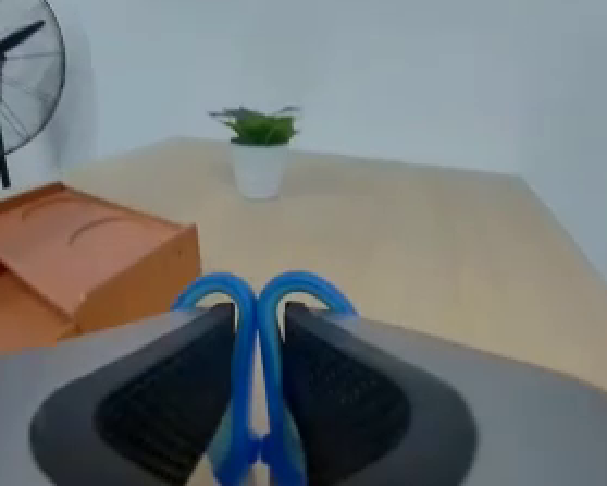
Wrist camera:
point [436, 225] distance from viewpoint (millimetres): 501
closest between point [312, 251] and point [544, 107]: point [312, 251]
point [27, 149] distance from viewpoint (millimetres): 1303
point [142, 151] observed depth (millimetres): 785
